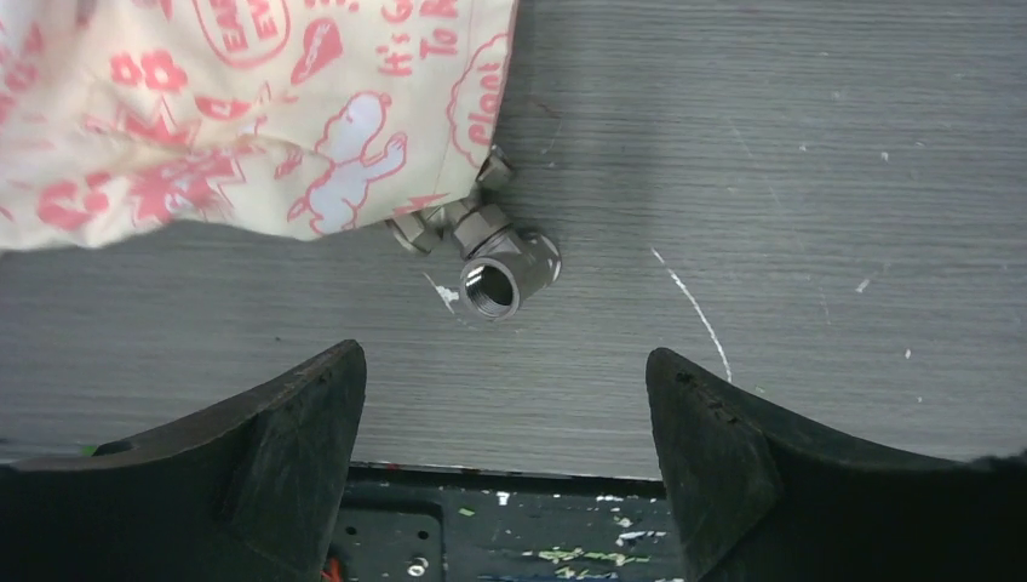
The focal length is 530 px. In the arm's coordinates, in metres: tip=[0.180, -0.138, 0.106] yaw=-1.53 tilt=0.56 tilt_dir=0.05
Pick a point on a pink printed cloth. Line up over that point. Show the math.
Pink printed cloth: pixel (283, 118)
Spot straight below the gripper: (507, 297)
Gap right in the picture ≈ -0.085 m
Gap up in the picture ≈ 0.066 m
Picture right, in the arm's axes = (cos(yaw), sin(yaw)) = (cos(-1.53), sin(-1.53)) = (0.041, -0.999)
Picture up, in the arm's axes = (-sin(yaw), cos(yaw)) = (0.999, 0.041)
Move = gap right × picture right + gap up × picture up = -0.085 × (0.041, -0.999) + 0.066 × (0.999, 0.041) = (0.062, 0.088) m
Goal = tip + move = (0.180, -0.138) + (0.062, 0.088) = (0.242, -0.050) m
Distance to move = √(0.062² + 0.088²) = 0.108 m
Lined up to begin with (within 0.02 m)? 0.108 ≥ 0.02, so no
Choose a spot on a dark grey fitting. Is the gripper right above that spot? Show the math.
Dark grey fitting: pixel (511, 255)
Spot straight below the gripper: (507, 297)
Gap right in the picture ≈ 0.002 m
Gap up in the picture ≈ 0.014 m
Picture right, in the arm's axes = (cos(yaw), sin(yaw)) = (cos(-1.53), sin(-1.53)) = (0.041, -0.999)
Picture up, in the arm's axes = (-sin(yaw), cos(yaw)) = (0.999, 0.041)
Move = gap right × picture right + gap up × picture up = 0.002 × (0.041, -0.999) + 0.014 × (0.999, 0.041) = (0.014, -0.001) m
Goal = tip + move = (0.180, -0.138) + (0.014, -0.001) = (0.194, -0.139) m
Distance to move = √(0.014² + (-0.001)²) = 0.014 m
Lined up (within 0.02 m)? 0.014 < 0.02, so yes
